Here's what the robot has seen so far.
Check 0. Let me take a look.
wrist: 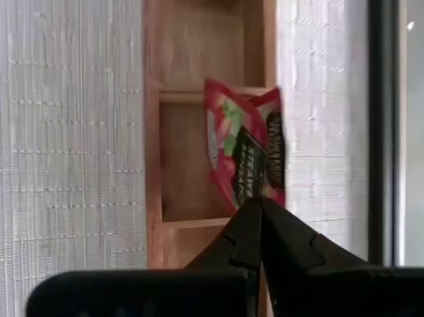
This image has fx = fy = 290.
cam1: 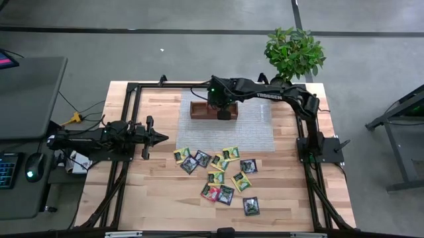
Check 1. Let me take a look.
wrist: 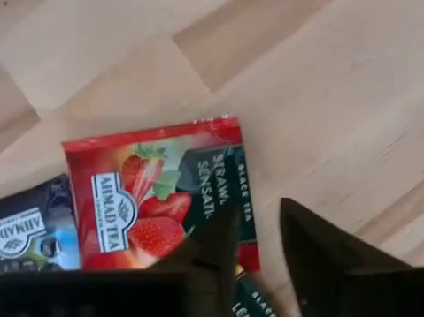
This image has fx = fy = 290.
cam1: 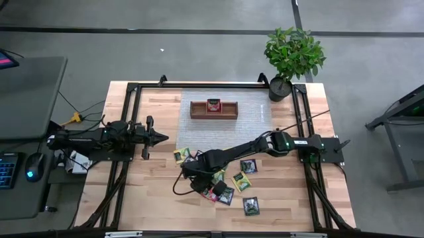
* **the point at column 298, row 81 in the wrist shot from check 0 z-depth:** 236 mm
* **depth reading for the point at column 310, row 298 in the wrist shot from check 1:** 75 mm
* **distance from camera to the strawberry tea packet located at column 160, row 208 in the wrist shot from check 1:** 125 mm
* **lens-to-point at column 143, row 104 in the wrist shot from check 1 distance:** 132 mm
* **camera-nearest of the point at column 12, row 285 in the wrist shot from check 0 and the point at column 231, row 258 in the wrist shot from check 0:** The point at column 231, row 258 in the wrist shot from check 0
